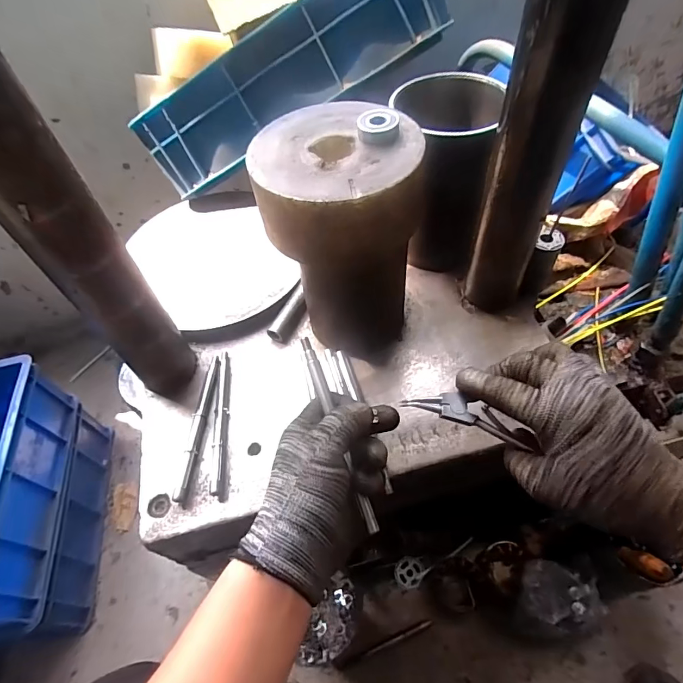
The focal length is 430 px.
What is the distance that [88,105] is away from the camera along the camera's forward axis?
0.779 meters

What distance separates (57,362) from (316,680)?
0.941 metres

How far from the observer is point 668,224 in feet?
1.533

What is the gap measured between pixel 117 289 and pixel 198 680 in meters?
0.295

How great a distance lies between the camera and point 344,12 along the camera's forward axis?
52.1 cm

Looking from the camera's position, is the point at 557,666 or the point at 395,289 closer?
the point at 395,289

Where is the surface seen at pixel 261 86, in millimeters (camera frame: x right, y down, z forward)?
(-105, -332, 562)

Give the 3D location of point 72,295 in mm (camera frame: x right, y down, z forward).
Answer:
(-224, -38, 359)

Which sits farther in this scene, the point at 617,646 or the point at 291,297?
the point at 617,646

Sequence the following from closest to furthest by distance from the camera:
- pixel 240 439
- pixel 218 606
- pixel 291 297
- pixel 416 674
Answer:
pixel 218 606, pixel 240 439, pixel 291 297, pixel 416 674

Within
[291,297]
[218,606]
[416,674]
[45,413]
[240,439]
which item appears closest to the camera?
[218,606]

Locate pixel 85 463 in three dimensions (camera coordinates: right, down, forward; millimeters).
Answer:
(-512, 244, 860)

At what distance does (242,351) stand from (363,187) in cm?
26.7

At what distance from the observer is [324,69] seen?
551 millimetres

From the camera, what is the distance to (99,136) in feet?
2.707

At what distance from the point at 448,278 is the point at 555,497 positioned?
0.321 meters

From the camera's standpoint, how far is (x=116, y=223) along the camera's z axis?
0.952 m

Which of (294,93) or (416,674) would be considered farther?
(416,674)

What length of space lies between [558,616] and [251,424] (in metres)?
0.546

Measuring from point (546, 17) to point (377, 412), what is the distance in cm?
30.2

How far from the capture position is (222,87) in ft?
1.838

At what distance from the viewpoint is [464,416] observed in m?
0.330

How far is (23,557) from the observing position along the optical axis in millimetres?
631
